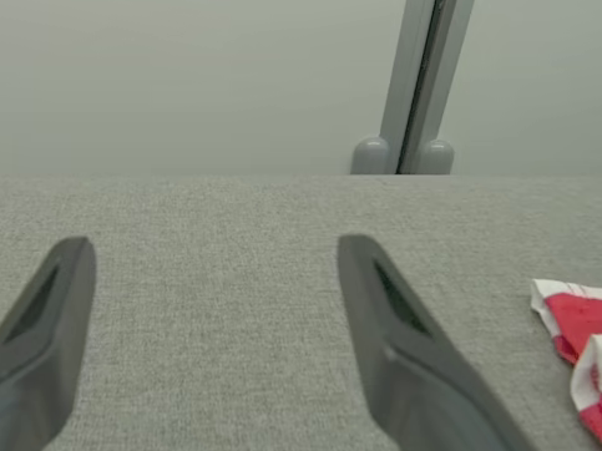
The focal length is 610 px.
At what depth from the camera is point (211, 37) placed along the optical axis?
0.600 meters

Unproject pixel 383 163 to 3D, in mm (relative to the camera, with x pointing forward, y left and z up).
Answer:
(710, -92, 70)

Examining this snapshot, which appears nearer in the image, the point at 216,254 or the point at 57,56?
the point at 216,254

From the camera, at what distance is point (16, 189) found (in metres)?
0.317

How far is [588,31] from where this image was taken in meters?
0.660

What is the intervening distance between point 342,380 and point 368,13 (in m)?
0.484

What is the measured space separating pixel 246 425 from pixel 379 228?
0.143 metres

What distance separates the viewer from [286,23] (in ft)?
1.984

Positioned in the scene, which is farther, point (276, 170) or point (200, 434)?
point (276, 170)

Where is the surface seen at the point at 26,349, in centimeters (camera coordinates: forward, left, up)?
(7.4, 3.5, -1.6)

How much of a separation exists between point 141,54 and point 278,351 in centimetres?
45.9

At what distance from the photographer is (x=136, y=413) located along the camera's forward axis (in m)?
0.190

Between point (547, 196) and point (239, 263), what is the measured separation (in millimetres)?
191

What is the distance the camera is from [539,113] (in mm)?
709

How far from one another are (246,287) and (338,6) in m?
0.432

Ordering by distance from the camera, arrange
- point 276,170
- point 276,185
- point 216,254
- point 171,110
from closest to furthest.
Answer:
point 216,254
point 276,185
point 171,110
point 276,170

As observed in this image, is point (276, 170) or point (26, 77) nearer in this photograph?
point (26, 77)

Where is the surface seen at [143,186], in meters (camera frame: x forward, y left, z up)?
(0.330, 0.086, 0.022)

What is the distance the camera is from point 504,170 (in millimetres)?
749

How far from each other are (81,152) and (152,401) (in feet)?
1.665

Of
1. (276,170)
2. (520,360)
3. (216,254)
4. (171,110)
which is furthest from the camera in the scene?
(276,170)

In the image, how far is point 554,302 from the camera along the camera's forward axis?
246mm

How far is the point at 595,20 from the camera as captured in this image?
65.3 centimetres
